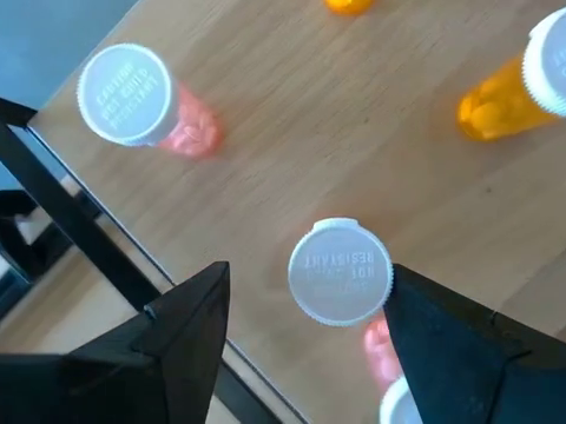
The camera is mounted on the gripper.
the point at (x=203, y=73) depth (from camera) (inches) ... 6.3
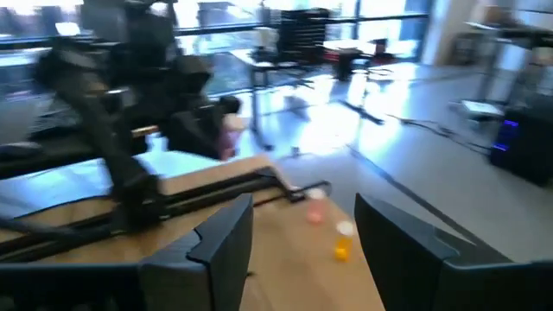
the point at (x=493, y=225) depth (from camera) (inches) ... 71.5
